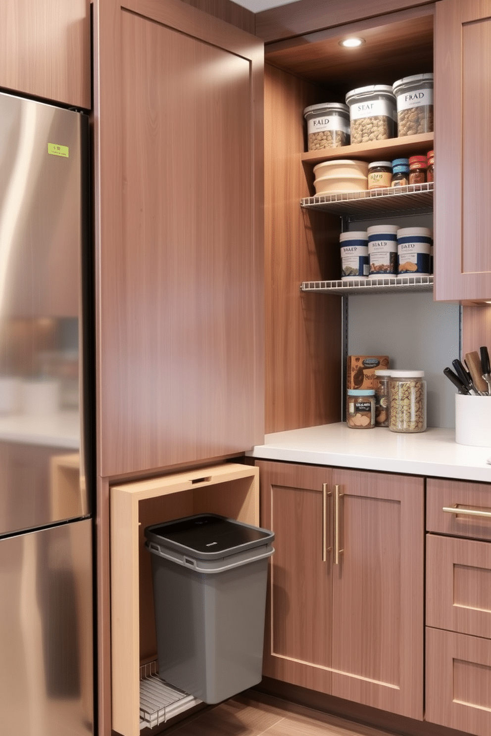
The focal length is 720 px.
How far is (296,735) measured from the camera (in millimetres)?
2088

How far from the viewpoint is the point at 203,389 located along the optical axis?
2027 millimetres

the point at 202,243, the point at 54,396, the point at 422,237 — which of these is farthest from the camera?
the point at 422,237

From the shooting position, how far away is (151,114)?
1854 millimetres

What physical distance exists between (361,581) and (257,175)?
4.11ft

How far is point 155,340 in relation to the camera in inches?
74.0

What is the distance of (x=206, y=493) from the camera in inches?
91.2

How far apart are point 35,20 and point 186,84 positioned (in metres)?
0.46

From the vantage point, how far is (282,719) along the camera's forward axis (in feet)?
7.17

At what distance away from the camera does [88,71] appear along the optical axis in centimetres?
174

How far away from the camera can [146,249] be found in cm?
185

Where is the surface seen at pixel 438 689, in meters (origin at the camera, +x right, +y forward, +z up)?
(0.50, 1.87, -0.84)

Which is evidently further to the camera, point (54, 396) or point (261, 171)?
point (261, 171)

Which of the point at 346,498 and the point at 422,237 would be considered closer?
the point at 346,498

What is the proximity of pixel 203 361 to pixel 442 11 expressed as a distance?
1218mm

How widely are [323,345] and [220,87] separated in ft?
3.48

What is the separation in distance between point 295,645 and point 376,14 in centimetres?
191

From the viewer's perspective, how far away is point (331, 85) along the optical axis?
273cm

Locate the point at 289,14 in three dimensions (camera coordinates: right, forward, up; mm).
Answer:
(140, 2289, 1133)

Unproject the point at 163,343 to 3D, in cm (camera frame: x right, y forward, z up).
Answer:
(-22, 190, 7)

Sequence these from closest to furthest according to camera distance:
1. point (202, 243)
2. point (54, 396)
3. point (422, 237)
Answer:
point (54, 396)
point (202, 243)
point (422, 237)

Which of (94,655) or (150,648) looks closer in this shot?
(94,655)

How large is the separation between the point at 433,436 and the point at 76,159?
4.70ft
